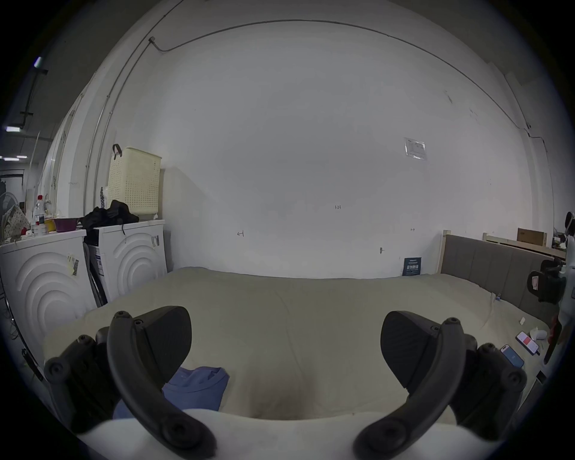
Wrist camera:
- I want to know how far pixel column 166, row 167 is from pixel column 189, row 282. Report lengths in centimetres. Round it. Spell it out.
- Ninety-eight centimetres
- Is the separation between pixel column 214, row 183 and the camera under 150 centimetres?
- Yes
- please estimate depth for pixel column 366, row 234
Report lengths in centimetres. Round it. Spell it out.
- One hundred nine centimetres
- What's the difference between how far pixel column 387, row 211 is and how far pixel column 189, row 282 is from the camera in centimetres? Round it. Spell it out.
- Twenty centimetres
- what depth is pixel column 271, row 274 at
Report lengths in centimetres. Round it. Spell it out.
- One hundred fifteen centimetres
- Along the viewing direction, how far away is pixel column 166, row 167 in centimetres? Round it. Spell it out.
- One hundred twelve centimetres
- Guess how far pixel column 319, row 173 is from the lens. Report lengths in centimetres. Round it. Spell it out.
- One hundred seven centimetres
